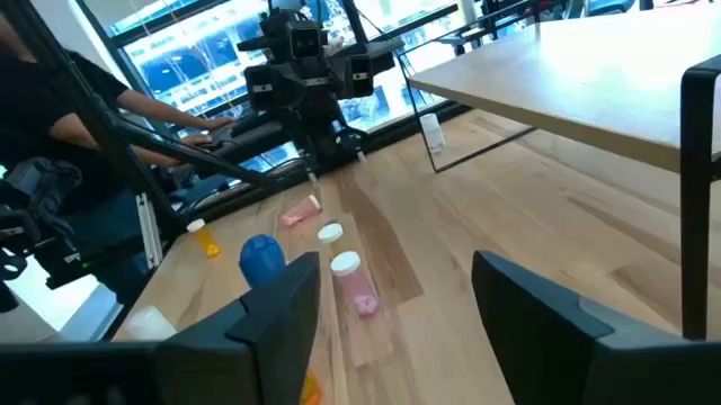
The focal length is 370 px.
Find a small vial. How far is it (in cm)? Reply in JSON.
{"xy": [196, 228], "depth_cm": 57.7}
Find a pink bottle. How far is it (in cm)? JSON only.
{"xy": [349, 273], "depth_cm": 32.1}
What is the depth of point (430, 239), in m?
0.417
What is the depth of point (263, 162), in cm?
95.6
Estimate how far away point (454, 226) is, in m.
0.419
